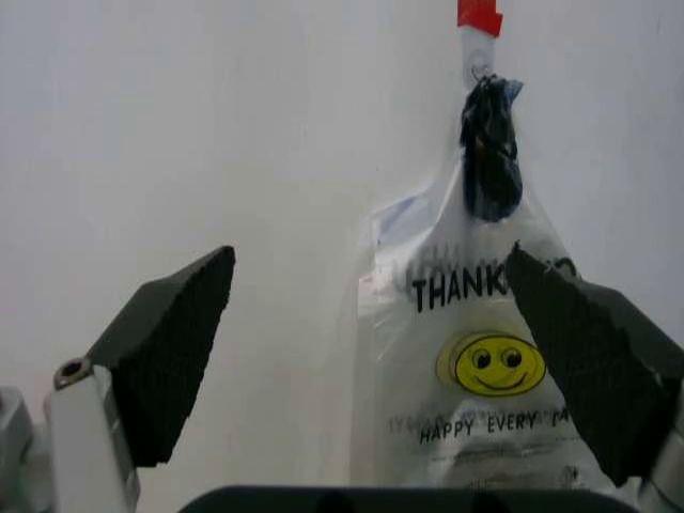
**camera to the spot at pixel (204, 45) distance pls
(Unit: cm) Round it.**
36

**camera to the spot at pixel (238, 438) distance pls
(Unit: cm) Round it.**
42

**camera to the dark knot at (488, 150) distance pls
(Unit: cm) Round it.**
40

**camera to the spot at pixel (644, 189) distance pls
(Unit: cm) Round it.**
49

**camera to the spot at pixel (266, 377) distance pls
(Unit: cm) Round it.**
42

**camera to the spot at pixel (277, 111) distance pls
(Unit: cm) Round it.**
38

